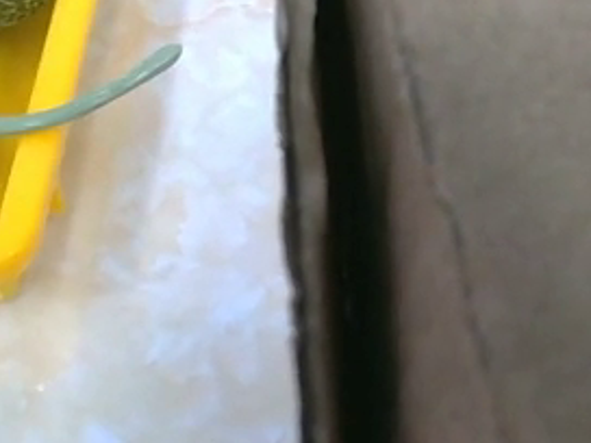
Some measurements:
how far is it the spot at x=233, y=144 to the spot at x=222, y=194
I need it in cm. 2.4 centimeters
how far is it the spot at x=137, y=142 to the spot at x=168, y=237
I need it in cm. 4.4 centimeters
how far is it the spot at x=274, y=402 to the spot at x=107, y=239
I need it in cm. 9.0 centimeters
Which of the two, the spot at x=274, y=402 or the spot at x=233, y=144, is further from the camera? The spot at x=233, y=144
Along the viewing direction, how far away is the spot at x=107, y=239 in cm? 33.3 centimeters
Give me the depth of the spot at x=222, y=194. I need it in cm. 34.9 centimeters
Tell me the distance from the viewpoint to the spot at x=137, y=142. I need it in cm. 35.5 centimeters
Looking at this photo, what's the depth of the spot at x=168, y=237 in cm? 33.7 centimeters
